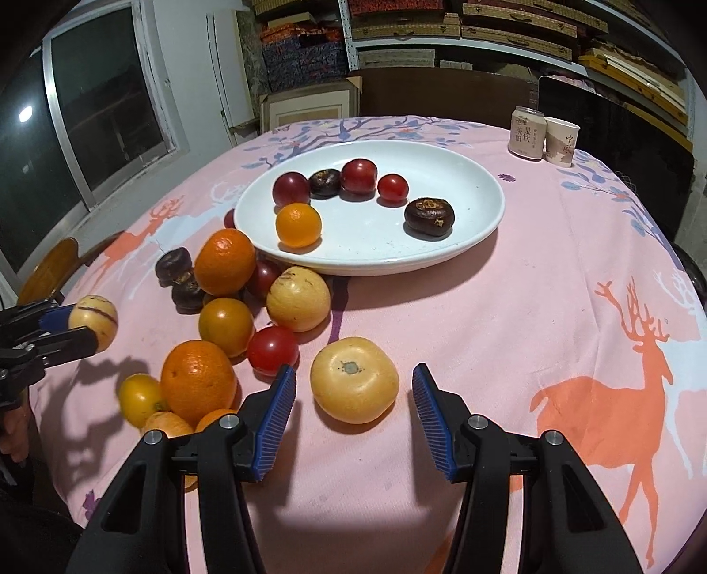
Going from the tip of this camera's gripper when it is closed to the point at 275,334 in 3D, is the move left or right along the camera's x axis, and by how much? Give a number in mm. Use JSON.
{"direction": "left", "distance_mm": 46}

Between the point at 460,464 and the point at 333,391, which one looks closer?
the point at 460,464

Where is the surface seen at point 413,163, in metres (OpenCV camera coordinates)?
(0.072, -0.173, 0.306)

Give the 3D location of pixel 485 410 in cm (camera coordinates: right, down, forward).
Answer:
(6.7, 5.7, 12.2)

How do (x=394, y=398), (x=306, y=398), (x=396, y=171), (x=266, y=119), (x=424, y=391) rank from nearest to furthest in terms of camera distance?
(x=424, y=391) → (x=394, y=398) → (x=306, y=398) → (x=396, y=171) → (x=266, y=119)

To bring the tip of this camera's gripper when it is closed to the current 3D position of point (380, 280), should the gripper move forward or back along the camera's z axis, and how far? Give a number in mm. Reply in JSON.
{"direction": "forward", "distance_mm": 68}

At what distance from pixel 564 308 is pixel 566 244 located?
93mm

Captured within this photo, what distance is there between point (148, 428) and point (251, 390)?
0.227 feet

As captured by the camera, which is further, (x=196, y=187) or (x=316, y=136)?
(x=316, y=136)

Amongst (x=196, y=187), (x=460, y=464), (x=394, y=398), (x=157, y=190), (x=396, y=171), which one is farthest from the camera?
(x=157, y=190)

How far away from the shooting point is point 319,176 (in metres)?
0.267

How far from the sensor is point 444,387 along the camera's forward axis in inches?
5.35

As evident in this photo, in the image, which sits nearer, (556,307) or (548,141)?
(556,307)

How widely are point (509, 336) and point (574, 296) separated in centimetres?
7.6

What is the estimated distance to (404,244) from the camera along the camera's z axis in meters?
0.210

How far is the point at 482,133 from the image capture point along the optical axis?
1.430 feet

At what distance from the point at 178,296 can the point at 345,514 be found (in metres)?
0.199

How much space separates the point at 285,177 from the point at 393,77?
1.239 metres

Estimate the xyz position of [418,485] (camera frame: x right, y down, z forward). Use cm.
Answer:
(2.9, 8.5, 10.2)

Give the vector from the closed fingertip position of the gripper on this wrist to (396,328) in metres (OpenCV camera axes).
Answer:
(0.024, -0.019, 0.038)

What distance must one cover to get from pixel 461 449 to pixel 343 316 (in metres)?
0.124

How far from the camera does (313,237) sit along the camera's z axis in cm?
20.5

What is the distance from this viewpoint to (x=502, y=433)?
2.66 inches

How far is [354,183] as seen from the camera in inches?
9.85

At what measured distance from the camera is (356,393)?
0.374 ft

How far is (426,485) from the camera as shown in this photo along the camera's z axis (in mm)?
101

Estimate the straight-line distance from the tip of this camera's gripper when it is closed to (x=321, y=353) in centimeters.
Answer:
2.1
